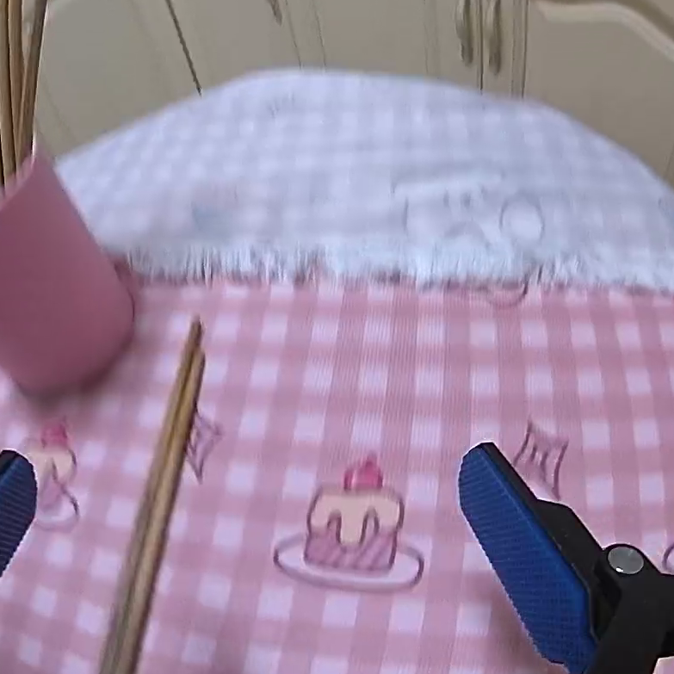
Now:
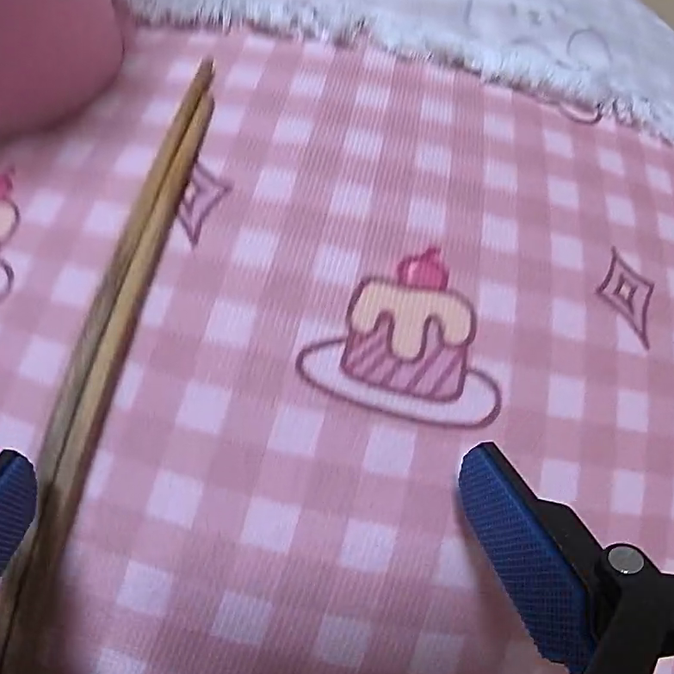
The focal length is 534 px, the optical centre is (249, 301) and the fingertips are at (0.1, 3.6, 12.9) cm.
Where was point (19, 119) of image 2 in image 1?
[62, 381]
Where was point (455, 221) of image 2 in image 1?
[390, 429]
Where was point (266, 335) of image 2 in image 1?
[252, 538]
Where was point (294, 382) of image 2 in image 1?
[273, 569]
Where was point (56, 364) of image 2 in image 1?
[115, 566]
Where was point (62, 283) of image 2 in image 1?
[112, 510]
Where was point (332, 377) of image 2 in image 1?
[298, 564]
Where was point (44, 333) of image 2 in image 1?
[104, 545]
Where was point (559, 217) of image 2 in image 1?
[479, 405]
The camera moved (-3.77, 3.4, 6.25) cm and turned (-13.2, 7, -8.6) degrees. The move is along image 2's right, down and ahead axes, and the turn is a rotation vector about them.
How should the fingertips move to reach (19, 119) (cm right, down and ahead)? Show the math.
In image 1: (62, 381)
Lens distortion: too large to triangulate
Depth ≈ 17.6 cm
Right of the camera ≈ -8.5 cm
Down from the camera ≈ -6.7 cm
From the fingertips = (right, down, depth) - fingertips = (-8.5, -6.7, 17.6) - (0.1, 3.6, 12.9) = (-8.6, -10.3, 4.7) cm
Between the fingers? no
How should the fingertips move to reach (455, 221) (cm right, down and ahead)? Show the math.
In image 1: (390, 429)
Lens distortion: noticeable, but triangulation still works here
With the camera's turn undone = (390, 429) rotated by (13.2, -7, 8.6) degrees = (308, 316)
Parallax in x = 308 - 455 = -147 px
Pixels from centre = 308 - 249 = 59 px
Depth = (focal length × move right - pixels from centre × move ahead) / parallax = (534 × (-3.77) - 59 × 6.25) / (-147) = (-2013.18 - 368.75) / (-147) = -2381.93 / (-147) = 16.2 cm
Right of the camera ≈ 6.7 cm
Down from the camera ≈ -2.6 cm
From the fingertips = (right, down, depth) - fingertips = (6.7, -2.6, 16.2) - (0.1, 3.6, 12.9) = (6.6, -6.2, 3.3) cm
Between the fingers? no
